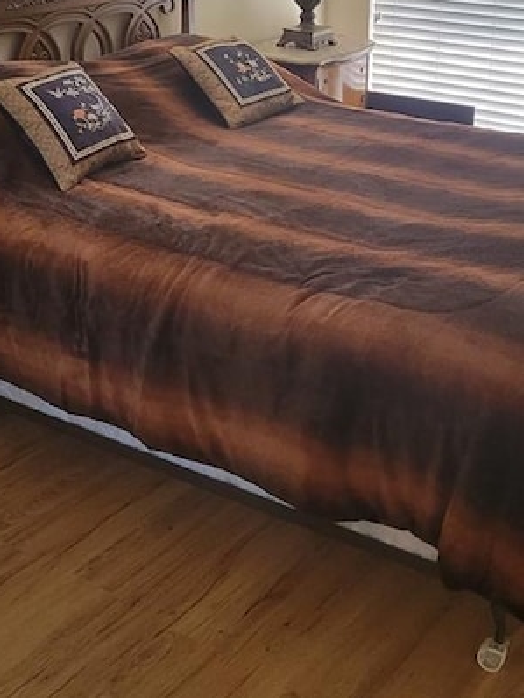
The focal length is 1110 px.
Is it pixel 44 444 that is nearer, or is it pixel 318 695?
pixel 318 695

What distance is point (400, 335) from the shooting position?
6.92 ft

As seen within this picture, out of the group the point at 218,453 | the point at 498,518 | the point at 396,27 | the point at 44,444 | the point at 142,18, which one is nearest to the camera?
the point at 498,518

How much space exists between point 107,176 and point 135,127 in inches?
15.2

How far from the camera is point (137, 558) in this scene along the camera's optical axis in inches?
102

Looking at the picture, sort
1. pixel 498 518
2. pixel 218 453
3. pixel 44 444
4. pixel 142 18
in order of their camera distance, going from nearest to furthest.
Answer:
pixel 498 518 < pixel 218 453 < pixel 44 444 < pixel 142 18

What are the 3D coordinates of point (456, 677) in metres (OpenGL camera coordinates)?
(0.38, -0.63, -2.25)

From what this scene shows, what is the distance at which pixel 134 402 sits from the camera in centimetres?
247

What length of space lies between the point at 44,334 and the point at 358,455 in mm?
857

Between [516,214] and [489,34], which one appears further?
[489,34]

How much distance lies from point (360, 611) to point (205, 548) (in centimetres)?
40

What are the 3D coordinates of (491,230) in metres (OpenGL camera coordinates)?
(0.54, 0.28, -2.58)

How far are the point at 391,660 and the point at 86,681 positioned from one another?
60cm

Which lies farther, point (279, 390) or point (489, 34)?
point (489, 34)

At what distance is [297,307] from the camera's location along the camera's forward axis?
224cm

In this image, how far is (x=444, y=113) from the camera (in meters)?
3.88

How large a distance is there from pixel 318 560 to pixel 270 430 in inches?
18.4

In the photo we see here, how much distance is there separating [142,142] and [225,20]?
4.39 ft

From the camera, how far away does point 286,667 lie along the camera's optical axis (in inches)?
89.7

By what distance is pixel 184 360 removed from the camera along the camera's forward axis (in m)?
2.35

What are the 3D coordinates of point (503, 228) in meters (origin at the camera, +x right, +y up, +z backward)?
(0.57, 0.28, -2.59)

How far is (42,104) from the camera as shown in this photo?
2.91m

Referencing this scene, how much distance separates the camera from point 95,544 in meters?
2.63
